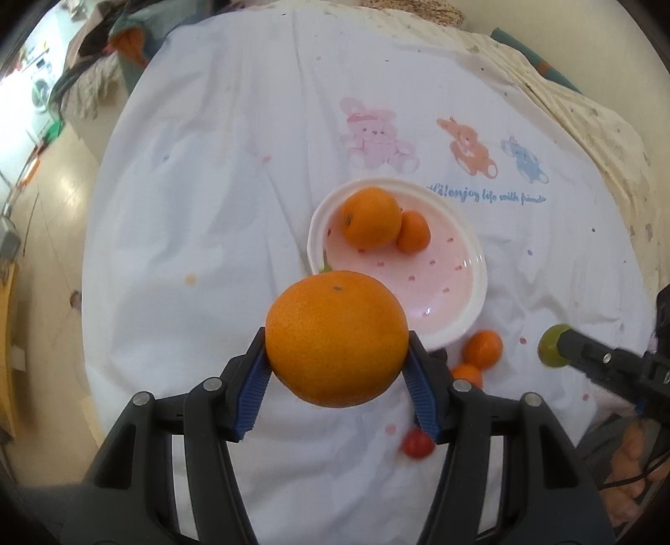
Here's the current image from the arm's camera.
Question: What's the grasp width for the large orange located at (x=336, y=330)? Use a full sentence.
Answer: Width-wise, the large orange located at (x=336, y=330) comes in at 5.6 cm.

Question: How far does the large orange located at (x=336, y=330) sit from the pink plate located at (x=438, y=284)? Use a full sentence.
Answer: The distance separating the pink plate located at (x=438, y=284) and the large orange located at (x=336, y=330) is roughly 21.5 cm.

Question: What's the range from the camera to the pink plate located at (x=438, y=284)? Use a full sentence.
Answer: The distance from the camera to the pink plate located at (x=438, y=284) is 26.9 cm.

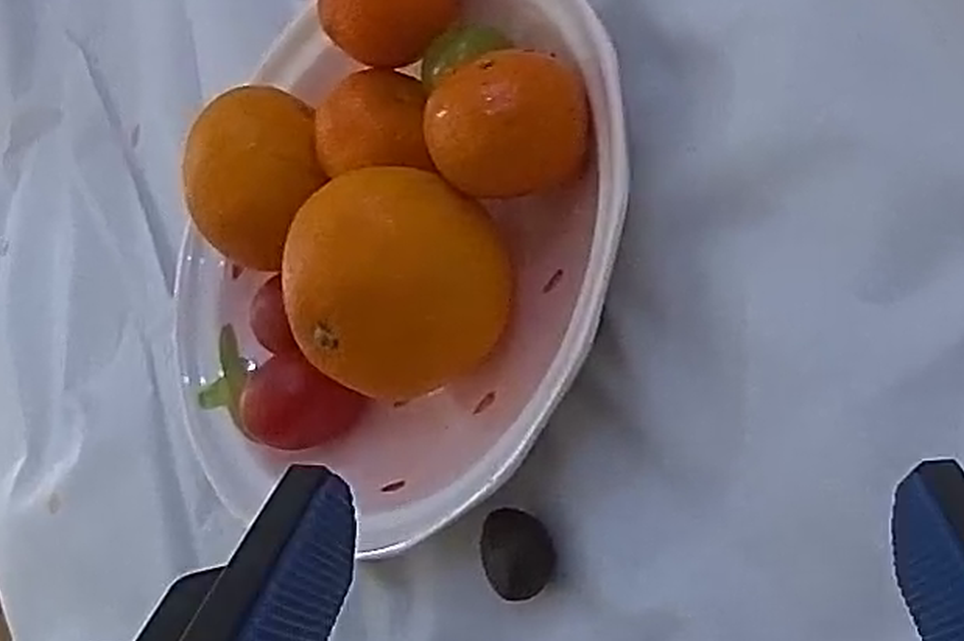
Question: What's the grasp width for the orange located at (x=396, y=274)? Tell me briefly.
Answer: Width-wise, the orange located at (x=396, y=274) comes in at 6.1 cm.

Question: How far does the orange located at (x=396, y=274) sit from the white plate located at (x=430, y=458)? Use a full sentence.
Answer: The distance separating the white plate located at (x=430, y=458) and the orange located at (x=396, y=274) is roughly 6.1 cm.

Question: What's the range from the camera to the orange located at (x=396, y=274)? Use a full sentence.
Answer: The distance from the camera to the orange located at (x=396, y=274) is 23.5 cm.

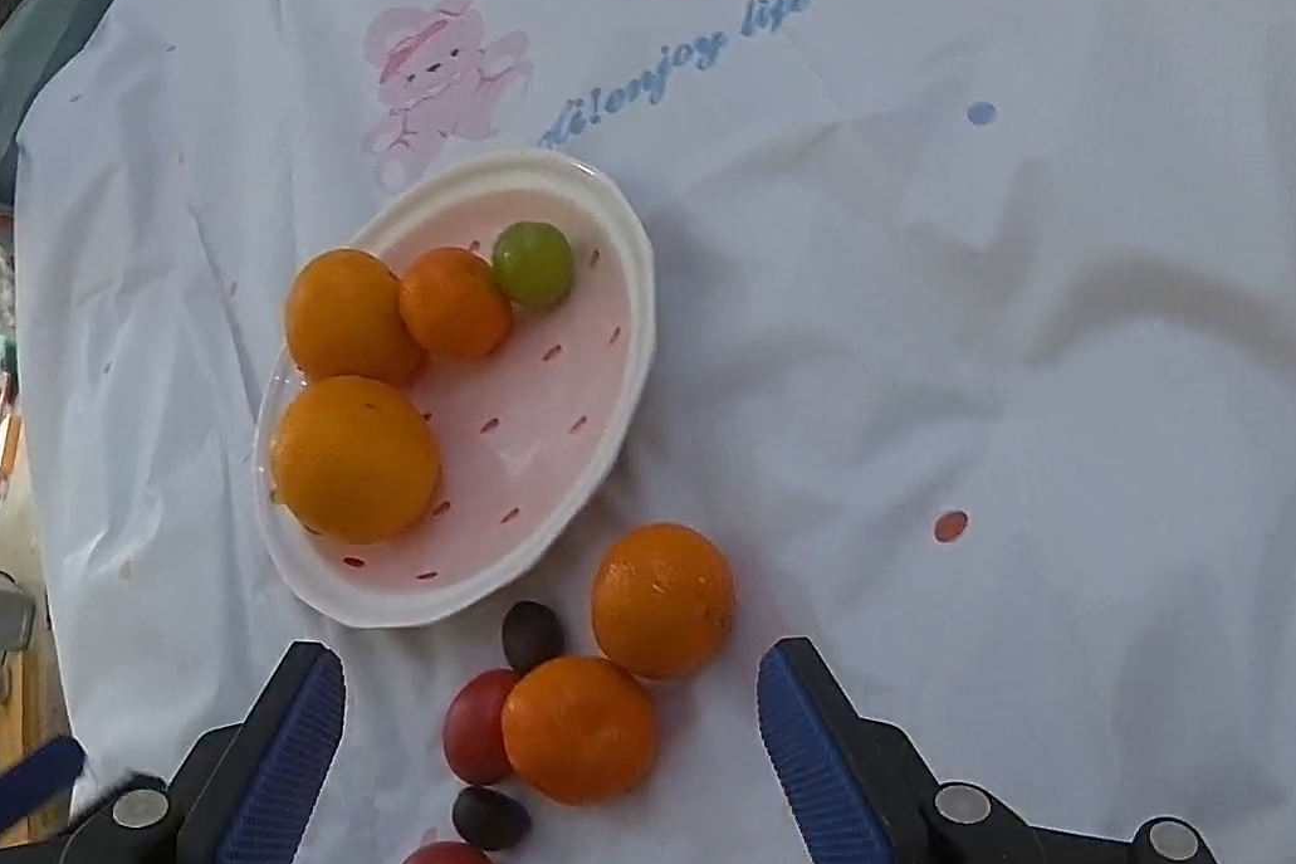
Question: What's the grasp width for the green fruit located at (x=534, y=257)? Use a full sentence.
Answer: Width-wise, the green fruit located at (x=534, y=257) comes in at 3.0 cm.

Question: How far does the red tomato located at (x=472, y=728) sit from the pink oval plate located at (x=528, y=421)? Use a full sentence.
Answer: The distance separating the pink oval plate located at (x=528, y=421) and the red tomato located at (x=472, y=728) is roughly 11.3 cm.

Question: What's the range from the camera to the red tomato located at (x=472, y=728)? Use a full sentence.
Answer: The distance from the camera to the red tomato located at (x=472, y=728) is 23.0 cm.

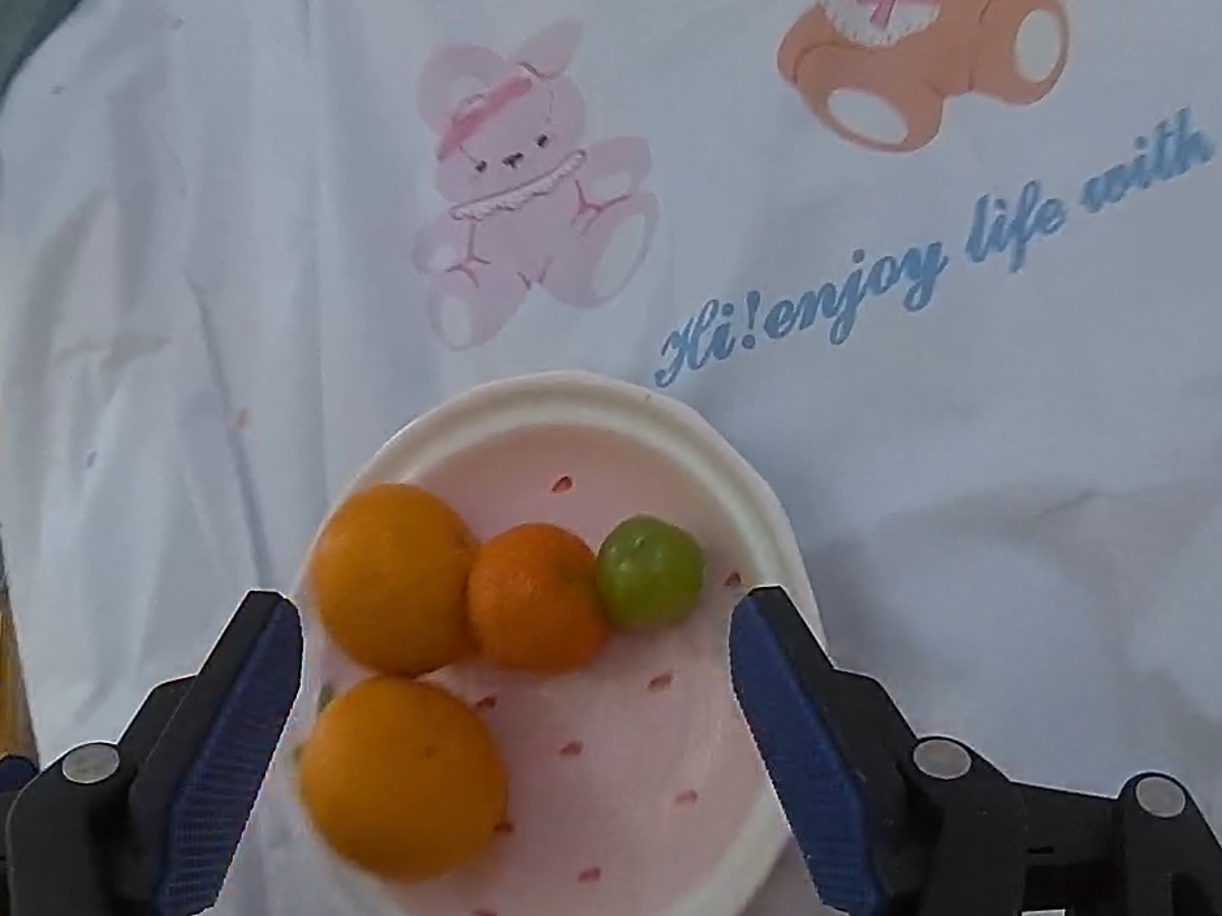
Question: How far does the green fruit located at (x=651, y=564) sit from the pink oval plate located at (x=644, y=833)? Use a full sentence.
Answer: The distance separating the pink oval plate located at (x=644, y=833) and the green fruit located at (x=651, y=564) is roughly 8.1 cm.

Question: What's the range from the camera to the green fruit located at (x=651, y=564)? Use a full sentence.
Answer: The distance from the camera to the green fruit located at (x=651, y=564) is 21.3 cm.

